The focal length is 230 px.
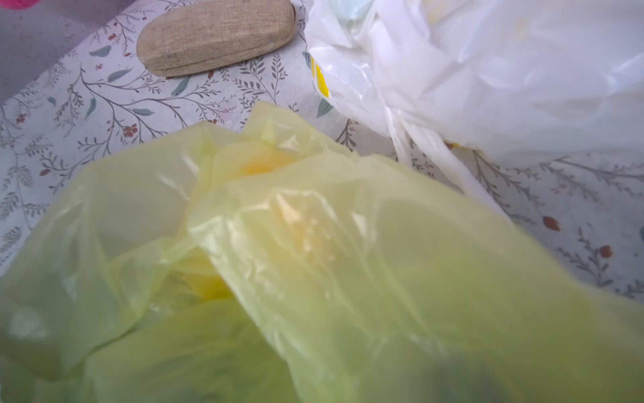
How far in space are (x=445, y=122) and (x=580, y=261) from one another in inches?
4.87

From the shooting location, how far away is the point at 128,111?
238 mm

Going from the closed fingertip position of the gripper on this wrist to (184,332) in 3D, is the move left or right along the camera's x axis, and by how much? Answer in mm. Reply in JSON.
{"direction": "left", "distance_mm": 37}

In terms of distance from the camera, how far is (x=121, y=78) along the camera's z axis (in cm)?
25.8

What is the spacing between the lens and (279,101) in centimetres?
20.9

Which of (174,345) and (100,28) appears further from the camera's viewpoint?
(100,28)

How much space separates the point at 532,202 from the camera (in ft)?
0.483

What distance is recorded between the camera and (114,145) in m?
0.225

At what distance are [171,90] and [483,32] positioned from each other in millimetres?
272

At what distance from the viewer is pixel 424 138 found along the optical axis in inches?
4.36

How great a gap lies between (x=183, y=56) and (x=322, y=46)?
0.521ft

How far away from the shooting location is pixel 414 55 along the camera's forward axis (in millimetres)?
89

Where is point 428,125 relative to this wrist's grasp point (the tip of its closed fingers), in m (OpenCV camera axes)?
(0.050, -0.082, 0.009)

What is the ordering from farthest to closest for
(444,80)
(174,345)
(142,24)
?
(142,24) → (444,80) → (174,345)

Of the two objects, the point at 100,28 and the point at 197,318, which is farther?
the point at 100,28

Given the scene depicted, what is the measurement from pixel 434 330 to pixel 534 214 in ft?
0.485

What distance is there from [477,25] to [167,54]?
25.0 centimetres

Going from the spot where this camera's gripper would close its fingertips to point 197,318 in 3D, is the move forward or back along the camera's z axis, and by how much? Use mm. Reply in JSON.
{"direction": "back", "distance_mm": 31}

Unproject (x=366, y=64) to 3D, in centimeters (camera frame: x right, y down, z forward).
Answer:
(2.7, -7.1, 13.0)

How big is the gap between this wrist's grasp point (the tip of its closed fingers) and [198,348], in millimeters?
46

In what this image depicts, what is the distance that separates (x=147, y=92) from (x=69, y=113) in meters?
0.096

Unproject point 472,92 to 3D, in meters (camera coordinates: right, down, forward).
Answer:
(0.061, -0.039, 0.089)

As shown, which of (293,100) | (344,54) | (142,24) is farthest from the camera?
(142,24)

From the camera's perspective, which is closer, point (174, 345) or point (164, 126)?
point (174, 345)

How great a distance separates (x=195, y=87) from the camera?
233 mm

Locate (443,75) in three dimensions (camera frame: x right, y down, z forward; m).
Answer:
(0.049, -0.045, 0.089)

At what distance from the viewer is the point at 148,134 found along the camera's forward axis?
22.2cm
